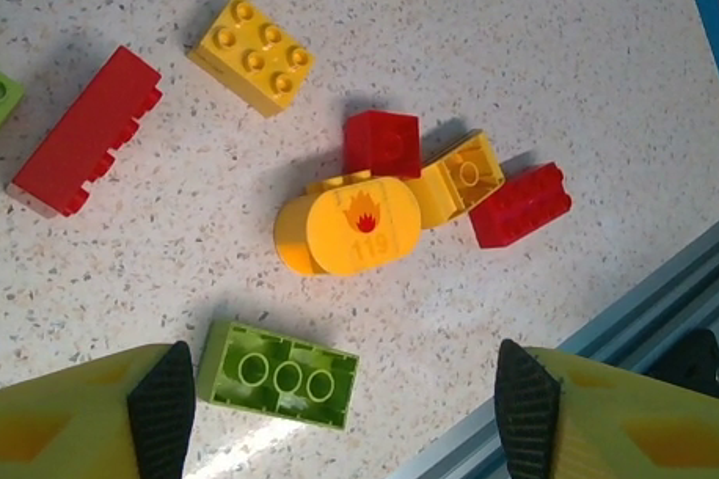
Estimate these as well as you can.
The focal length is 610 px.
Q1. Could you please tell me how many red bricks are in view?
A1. Three red bricks

Q2. The long red brick at (87, 129) — how long is it? [cm] A rough figure will do. Leave out the unit.
A2. 6

Q3. The small red brick at (380, 142): how wide? [cm] A rough figure will do. Leave out the unit.
A3. 4

Q4. Is the small yellow brick at (463, 173) farther from the camera than the desk at (24, 280), or is it the other way around?
A4. small yellow brick

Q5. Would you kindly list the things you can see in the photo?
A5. Red, yellow and green toy bricks, a speckled surface, gripper fingers

Q6. Does the light green brick at (280, 374) fit in 1.3 cm of space side to side? True or false?
A6. false

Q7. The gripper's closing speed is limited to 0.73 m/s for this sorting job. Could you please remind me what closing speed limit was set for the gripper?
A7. The gripper's closing speed limit is 0.73 m/s.

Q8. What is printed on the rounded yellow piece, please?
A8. A flame and the number 119

